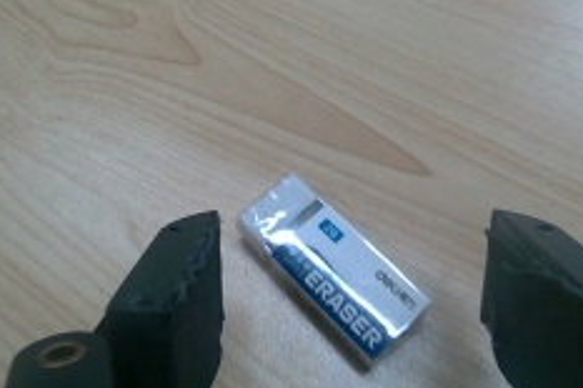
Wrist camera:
1. What's the actual width across the eraser at <356, 289>?
roughly 17 millimeters
2. Actual length of the eraser at <356, 289>, please.
roughly 42 millimeters
3. What's the camera depth reading for the eraser at <356, 289>?
roughly 113 millimeters
